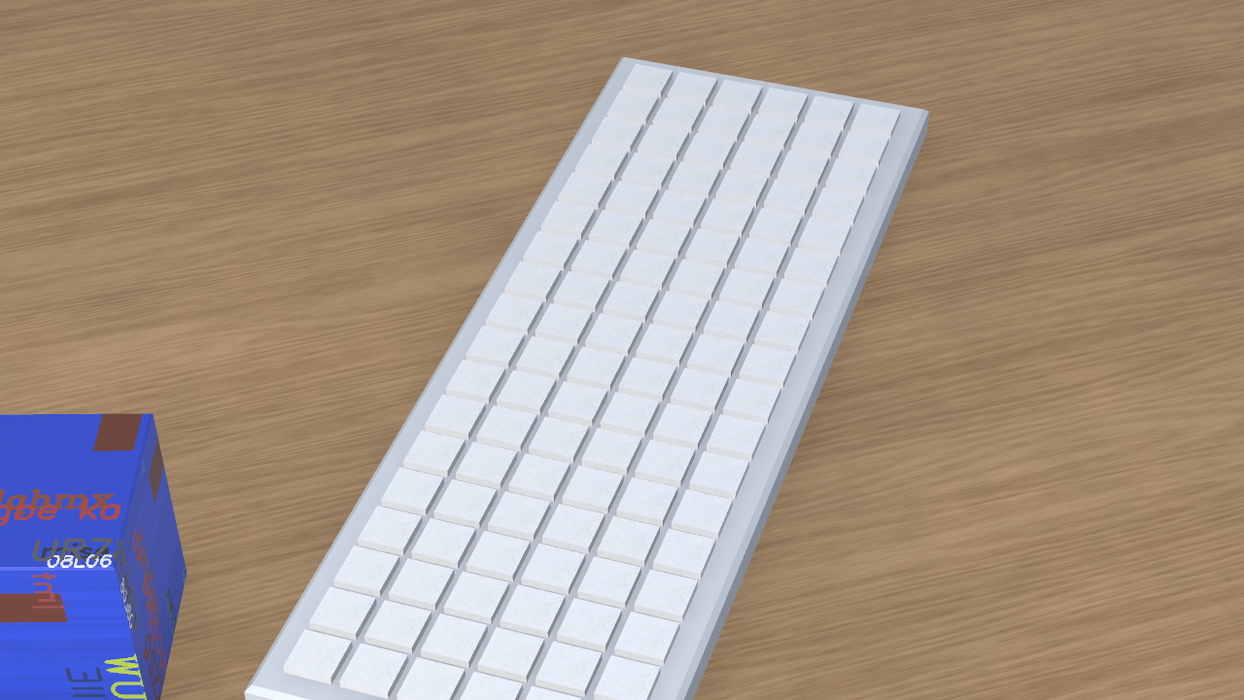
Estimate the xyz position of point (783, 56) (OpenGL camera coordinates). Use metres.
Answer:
(0.068, 0.124, -1.002)

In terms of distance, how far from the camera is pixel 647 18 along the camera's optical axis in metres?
1.026

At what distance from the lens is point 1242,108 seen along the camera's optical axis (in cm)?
96.6

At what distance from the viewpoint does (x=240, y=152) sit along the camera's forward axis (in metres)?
0.961

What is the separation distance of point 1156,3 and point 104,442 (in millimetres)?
521

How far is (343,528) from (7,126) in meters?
0.296

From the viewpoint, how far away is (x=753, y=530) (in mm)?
778

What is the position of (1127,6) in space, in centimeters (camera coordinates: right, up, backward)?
(21.8, 14.8, -102.4)

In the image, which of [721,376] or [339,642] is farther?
[721,376]

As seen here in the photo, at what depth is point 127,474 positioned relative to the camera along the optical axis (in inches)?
28.22

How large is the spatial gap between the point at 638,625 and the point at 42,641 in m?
0.181

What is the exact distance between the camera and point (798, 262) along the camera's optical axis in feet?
2.865

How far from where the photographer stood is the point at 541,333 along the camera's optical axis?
0.848 metres

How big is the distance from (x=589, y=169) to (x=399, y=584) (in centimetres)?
22.4

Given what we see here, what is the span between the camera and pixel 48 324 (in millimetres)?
884

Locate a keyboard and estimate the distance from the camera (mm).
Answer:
(611, 405), 817 mm

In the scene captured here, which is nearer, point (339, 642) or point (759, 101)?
point (339, 642)

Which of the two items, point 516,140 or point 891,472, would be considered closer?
point 891,472
